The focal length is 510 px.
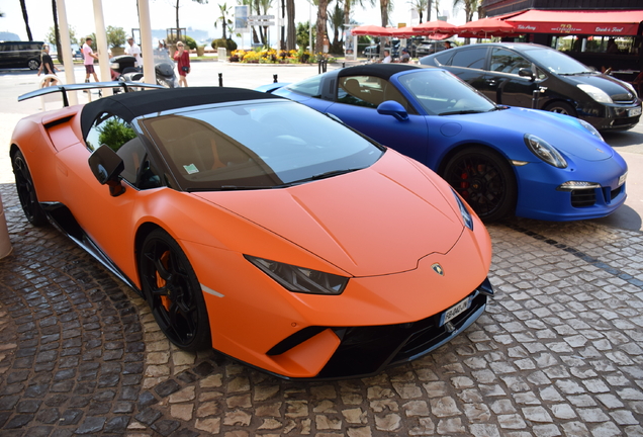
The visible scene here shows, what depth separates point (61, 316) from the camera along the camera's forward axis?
3121 millimetres

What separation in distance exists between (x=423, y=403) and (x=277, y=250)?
0.97 meters

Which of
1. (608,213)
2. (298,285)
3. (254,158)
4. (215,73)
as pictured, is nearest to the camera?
(298,285)

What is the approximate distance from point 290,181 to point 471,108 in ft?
10.0

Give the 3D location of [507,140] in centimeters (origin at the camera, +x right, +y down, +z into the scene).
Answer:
(158, -67, 437)

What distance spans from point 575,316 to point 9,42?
3168 centimetres

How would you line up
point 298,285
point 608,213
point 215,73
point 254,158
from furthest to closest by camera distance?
point 215,73
point 608,213
point 254,158
point 298,285

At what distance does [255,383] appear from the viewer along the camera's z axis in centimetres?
250

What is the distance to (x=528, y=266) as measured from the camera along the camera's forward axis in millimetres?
3793

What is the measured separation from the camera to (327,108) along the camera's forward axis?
5695mm

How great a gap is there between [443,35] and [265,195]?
29.4m

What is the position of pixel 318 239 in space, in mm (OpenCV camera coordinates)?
(-11, 93, 2318)

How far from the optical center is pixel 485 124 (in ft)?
15.0

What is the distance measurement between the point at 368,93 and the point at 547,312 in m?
3.11

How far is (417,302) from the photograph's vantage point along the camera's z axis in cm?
218

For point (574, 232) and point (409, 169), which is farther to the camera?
point (574, 232)

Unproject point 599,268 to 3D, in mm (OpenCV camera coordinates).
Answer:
(2033, 367, 3766)

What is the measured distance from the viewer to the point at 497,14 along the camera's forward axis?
82.9ft

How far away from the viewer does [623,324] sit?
3.02 meters

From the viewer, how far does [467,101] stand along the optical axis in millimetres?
5238

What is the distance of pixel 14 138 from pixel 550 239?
4.58 metres

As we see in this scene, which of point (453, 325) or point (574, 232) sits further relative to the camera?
point (574, 232)
